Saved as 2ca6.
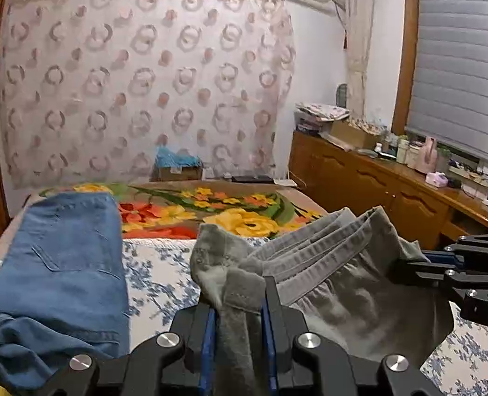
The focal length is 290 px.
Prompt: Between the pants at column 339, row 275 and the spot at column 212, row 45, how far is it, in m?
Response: 2.09

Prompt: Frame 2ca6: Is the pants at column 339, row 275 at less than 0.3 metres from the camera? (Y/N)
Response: Y

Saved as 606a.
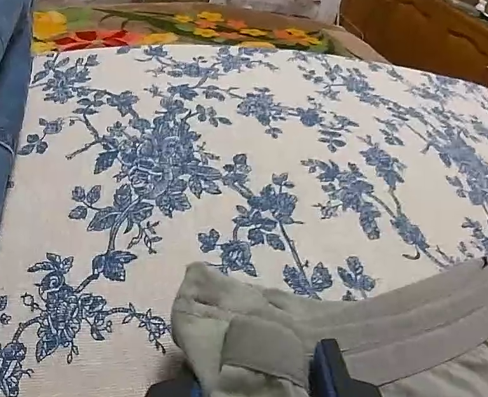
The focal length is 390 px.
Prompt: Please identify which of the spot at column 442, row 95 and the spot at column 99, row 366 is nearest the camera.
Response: spot at column 99, row 366

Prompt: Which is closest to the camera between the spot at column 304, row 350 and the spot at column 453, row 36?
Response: spot at column 304, row 350

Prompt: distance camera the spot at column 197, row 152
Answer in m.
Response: 0.20

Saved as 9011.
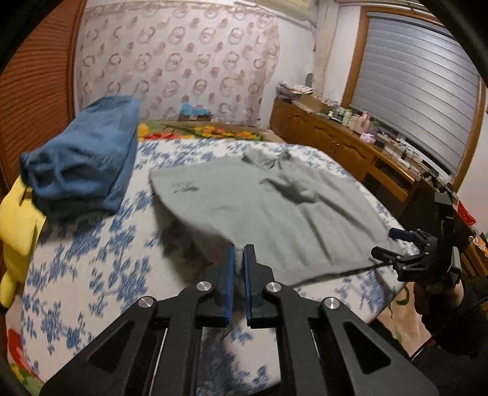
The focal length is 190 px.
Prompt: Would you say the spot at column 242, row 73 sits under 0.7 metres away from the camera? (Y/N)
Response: N

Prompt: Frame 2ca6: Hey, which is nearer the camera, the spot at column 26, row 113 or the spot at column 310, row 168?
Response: spot at column 26, row 113

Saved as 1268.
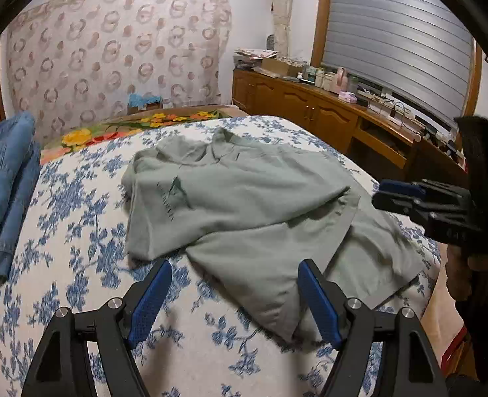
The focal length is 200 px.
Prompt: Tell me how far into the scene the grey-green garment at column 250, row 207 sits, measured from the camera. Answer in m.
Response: 0.18

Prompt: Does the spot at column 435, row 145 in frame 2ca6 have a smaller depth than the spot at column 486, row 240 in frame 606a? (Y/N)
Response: N

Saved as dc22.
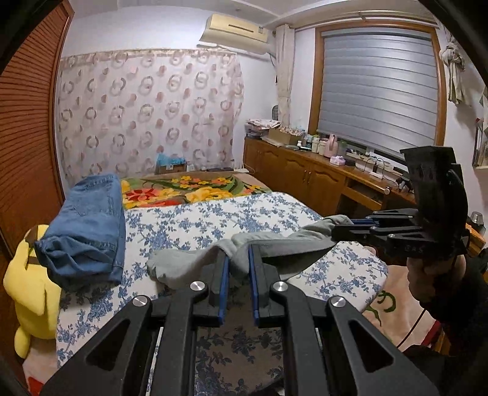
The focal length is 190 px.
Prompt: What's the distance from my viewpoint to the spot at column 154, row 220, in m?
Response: 0.43

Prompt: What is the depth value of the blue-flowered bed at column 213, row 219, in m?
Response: 0.46

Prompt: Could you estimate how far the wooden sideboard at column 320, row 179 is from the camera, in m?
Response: 1.50

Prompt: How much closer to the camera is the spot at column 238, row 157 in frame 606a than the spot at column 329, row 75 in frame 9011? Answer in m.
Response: 1.45

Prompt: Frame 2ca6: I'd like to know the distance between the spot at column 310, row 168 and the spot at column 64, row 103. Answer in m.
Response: 1.88

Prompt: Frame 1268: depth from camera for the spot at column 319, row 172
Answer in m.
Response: 0.27

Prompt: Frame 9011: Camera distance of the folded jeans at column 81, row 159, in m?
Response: 0.15

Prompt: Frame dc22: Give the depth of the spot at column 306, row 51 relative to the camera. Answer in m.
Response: 1.61

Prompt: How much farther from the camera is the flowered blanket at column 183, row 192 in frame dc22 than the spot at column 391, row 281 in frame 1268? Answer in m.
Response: 1.08

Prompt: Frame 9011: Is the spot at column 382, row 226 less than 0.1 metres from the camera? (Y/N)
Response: N

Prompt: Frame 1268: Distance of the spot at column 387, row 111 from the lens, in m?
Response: 1.14

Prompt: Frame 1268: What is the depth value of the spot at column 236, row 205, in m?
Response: 0.18

